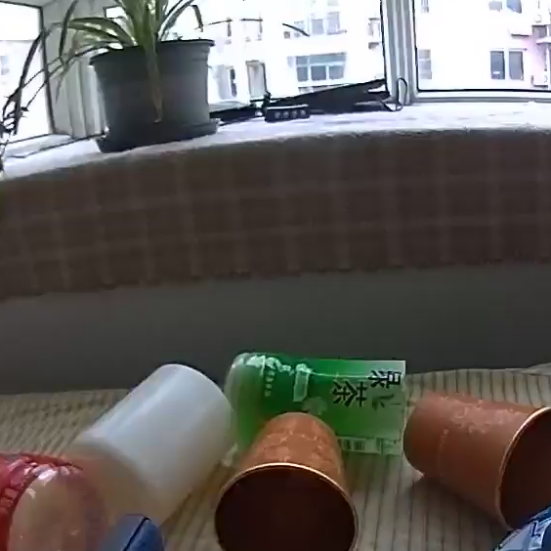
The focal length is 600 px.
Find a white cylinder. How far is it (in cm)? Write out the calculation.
Pixel: (160, 442)
Edge pixels: (120, 401), (194, 488)
Span in the image = √((194 − 120)² + (488 − 401)²) = 114 px
True span ≈ 6.7 cm
Depth = focal length × true span / span in the image = 600 × 6.7 / 114 = 35.3 cm
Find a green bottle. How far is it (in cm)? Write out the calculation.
Pixel: (361, 397)
Edge pixels: (228, 399), (407, 407)
Span in the image = √((407 − 228)² + (407 − 399)²) = 179 px
True span ≈ 11.2 cm
Depth = focal length × true span / span in the image = 600 × 11.2 / 179 = 37.5 cm
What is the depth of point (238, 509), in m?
0.301
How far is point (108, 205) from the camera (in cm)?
53.8
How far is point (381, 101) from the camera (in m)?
0.832
